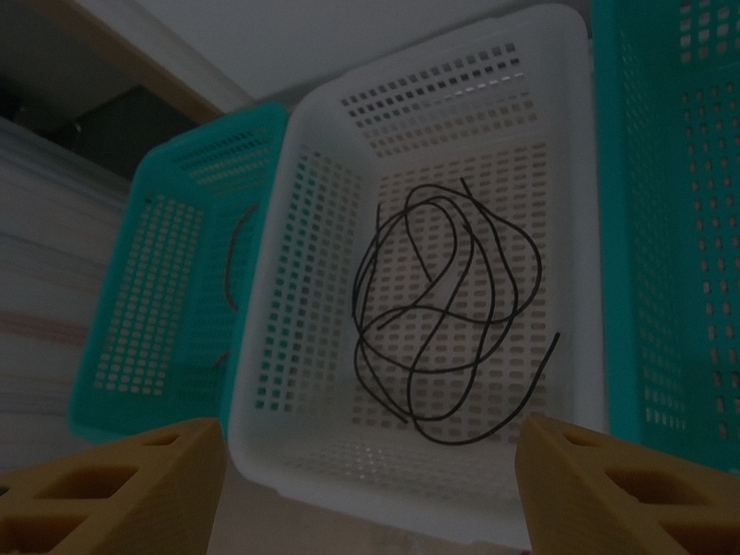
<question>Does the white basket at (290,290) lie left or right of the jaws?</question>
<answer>Left.</answer>
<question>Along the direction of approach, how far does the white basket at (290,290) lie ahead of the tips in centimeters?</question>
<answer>28.7 cm.</answer>
